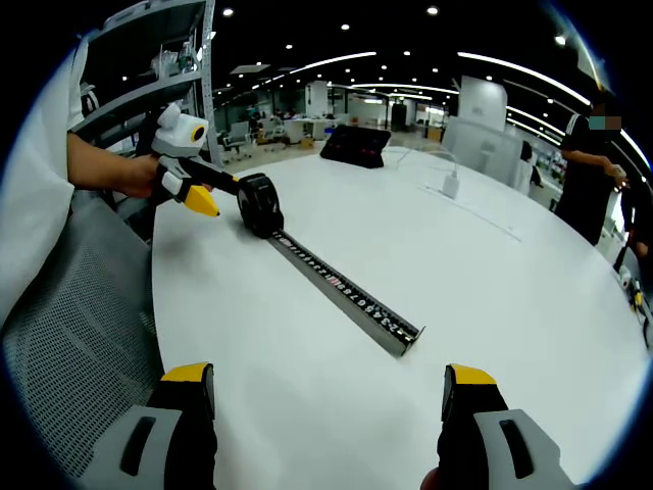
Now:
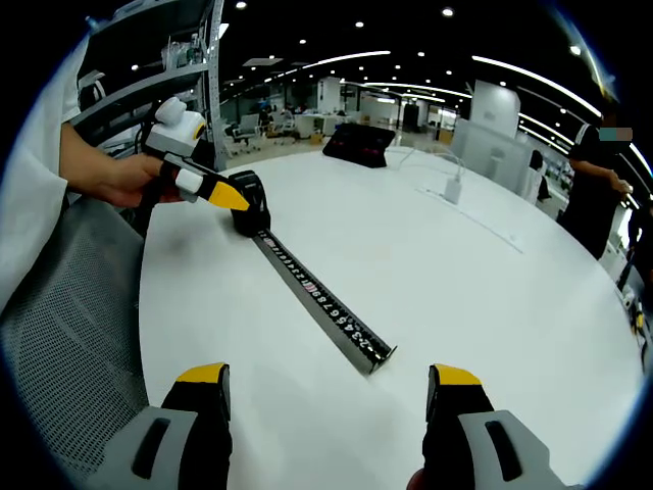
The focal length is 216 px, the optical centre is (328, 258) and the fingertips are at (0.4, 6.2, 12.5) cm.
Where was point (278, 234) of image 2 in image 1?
[292, 234]
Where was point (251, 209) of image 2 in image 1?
[265, 210]
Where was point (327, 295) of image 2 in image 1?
[351, 287]
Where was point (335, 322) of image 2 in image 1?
[364, 310]
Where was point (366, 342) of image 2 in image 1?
[395, 326]
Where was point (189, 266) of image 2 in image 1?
[202, 269]
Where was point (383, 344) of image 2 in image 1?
[411, 327]
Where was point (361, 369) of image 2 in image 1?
[392, 351]
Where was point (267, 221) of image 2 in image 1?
[280, 221]
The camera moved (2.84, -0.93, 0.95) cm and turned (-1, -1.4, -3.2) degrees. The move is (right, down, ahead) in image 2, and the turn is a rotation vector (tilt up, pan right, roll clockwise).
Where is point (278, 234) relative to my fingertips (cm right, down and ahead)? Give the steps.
In image 1: (292, 234)
Lens distortion: small
Corrected for the turn = (292, 234) rotated by (1, 1.4, 3.2) degrees = (299, 228)
Parallax in x = 299 - 278 = 21 px
Pixels from centre = 299 - 328 = -29 px
Depth = (focal length * move right - pixels from centre * move ahead) / parallax = (216 * 2.84 - (-29) * 0.95) / 21 = (613.44 - (-27.55)) / 21 = 640.99 / 21 = 30.5 cm
Right of the camera: about -7.3 cm
Down from the camera: about -3.5 cm
From the fingertips = (right, down, depth) - fingertips = (-7.3, -3.5, 30.5) - (0.4, 6.2, 12.5) = (-7.7, -9.7, 18.0) cm
If I closed now, would that point be between the fingertips? no
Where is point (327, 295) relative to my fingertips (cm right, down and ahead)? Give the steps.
In image 1: (351, 287)
Lens distortion: small
Corrected for the turn = (351, 287) rotated by (1, 1.4, 3.2) degrees = (355, 285)
Parallax in x = 355 - 327 = 28 px
Pixels from centre = 355 - 328 = 27 px
Depth = (focal length * move right - pixels from centre * move ahead) / parallax = (216 * 2.84 - 27 * 0.95) / 28 = (613.44 - 25.65) / 28 = 587.79 / 28 = 21.0 cm
Right of the camera = (x - centre x) * depth / focal length = (327 - 328) * 21.0 / 216 = -0.1 cm
Down from the camera = (y - centre y) * depth / focal length = (295 - 258) * 21.0 / 216 = 3.6 cm
From the fingertips = (right, down, depth) - fingertips = (-0.1, 3.6, 21.0) - (0.4, 6.2, 12.5) = (-0.5, -2.6, 8.5) cm
If I closed now, would that point be between the fingertips? no
